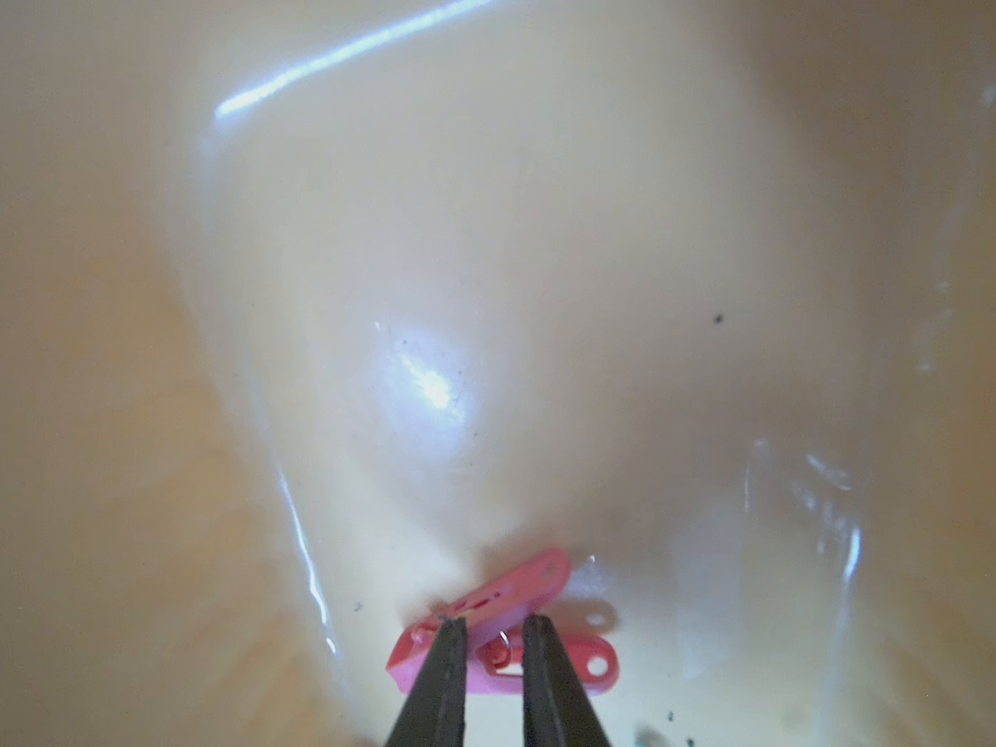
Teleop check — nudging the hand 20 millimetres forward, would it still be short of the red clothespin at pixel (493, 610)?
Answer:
no
